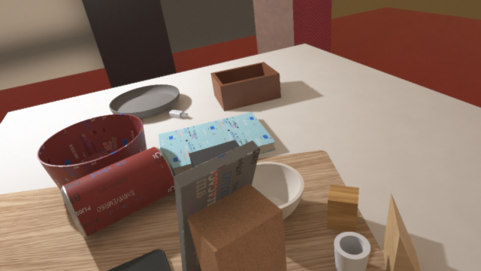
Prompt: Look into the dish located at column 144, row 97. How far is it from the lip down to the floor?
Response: roughly 1.8 cm

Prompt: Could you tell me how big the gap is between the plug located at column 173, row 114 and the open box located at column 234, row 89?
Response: roughly 7.0 cm

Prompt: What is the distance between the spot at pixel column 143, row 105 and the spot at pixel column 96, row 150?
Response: roughly 18.1 cm

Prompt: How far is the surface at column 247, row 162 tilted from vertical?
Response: roughly 22 degrees

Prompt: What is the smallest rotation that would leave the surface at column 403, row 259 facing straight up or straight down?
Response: roughly 90 degrees

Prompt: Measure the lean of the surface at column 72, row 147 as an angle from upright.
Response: roughly 8 degrees

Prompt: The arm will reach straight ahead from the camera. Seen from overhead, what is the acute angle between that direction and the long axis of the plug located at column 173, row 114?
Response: roughly 57 degrees

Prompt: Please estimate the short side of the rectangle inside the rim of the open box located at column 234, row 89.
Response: roughly 7.6 cm

